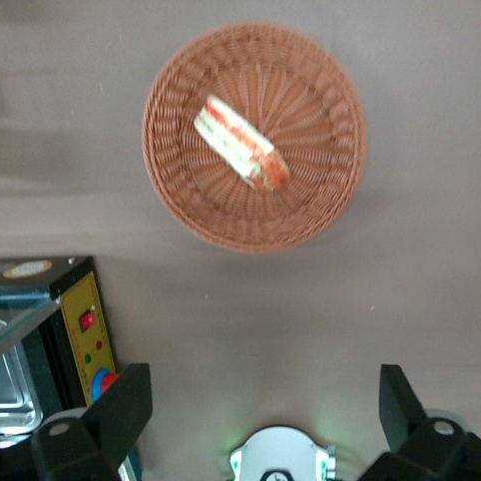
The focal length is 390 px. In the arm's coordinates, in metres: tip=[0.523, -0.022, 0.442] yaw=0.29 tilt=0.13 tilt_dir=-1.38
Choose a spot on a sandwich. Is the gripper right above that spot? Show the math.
Sandwich: at (238, 144)
Spot straight below the gripper: (290, 195)
Gap right in the image ~ -0.058 m
Gap up in the image ~ 0.077 m
Image right, in the arm's axes = (cos(yaw), sin(yaw)) = (cos(0.29), sin(0.29)) = (0.958, 0.286)
Image up, in the arm's axes = (-sin(yaw), cos(yaw)) = (-0.286, 0.958)
Move = gap right * image right + gap up * image up = -0.058 * (0.958, 0.286) + 0.077 * (-0.286, 0.958) = (-0.078, 0.057) m
Target = tip + move = (0.523, -0.022) + (-0.078, 0.057) = (0.445, 0.035) m
Length of the move = sqrt((-0.078)**2 + 0.057**2) = 0.097 m
Lined up (within 0.02 m)? 0.097 >= 0.02, so no
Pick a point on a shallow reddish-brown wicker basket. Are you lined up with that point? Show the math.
Shallow reddish-brown wicker basket: at (315, 171)
Spot straight below the gripper: (290, 195)
Gap right in the image ~ 0.035 m
Gap up in the image ~ 0.034 m
Image right, in the arm's axes = (cos(yaw), sin(yaw)) = (cos(0.29), sin(0.29)) = (0.958, 0.286)
Image up, in the arm's axes = (-sin(yaw), cos(yaw)) = (-0.286, 0.958)
Move = gap right * image right + gap up * image up = 0.035 * (0.958, 0.286) + 0.034 * (-0.286, 0.958) = (0.024, 0.043) m
Target = tip + move = (0.523, -0.022) + (0.024, 0.043) = (0.547, 0.021) m
Length of the move = sqrt(0.024**2 + 0.043**2) = 0.049 m
Lined up (within 0.02 m)? 0.049 >= 0.02, so no
